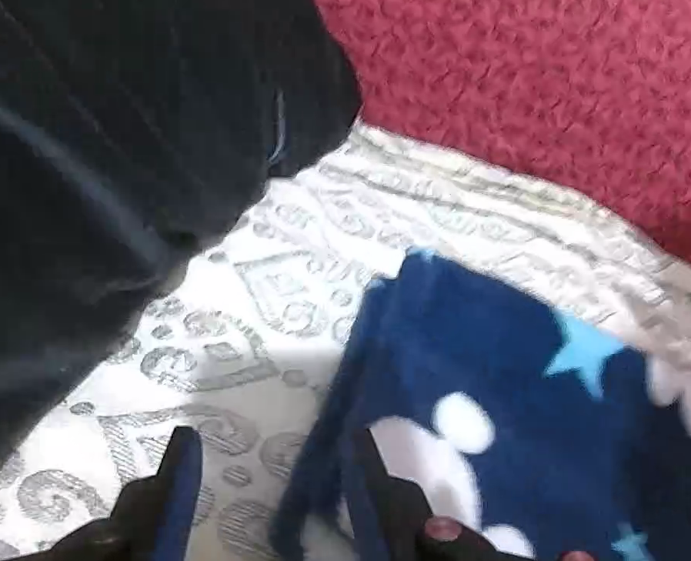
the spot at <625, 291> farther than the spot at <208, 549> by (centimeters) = 22
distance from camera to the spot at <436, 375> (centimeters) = 23
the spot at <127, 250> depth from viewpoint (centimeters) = 19
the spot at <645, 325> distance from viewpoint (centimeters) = 35
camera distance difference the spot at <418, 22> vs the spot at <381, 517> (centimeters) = 31
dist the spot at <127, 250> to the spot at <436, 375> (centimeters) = 16
